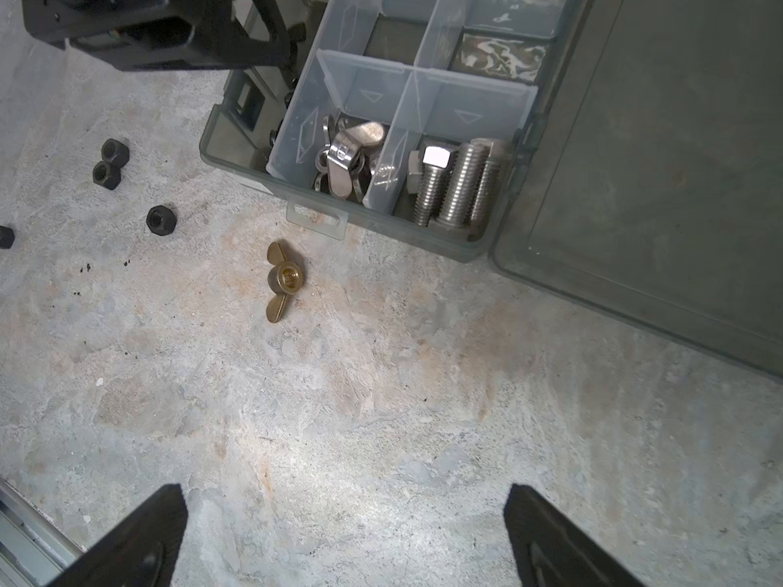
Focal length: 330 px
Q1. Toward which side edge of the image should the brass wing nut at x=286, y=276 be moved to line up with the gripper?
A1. right

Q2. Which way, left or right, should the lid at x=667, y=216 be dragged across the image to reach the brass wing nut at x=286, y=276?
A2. left

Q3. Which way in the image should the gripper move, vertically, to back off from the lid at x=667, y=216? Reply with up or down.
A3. down

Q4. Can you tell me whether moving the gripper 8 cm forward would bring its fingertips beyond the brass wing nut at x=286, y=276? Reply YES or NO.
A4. NO

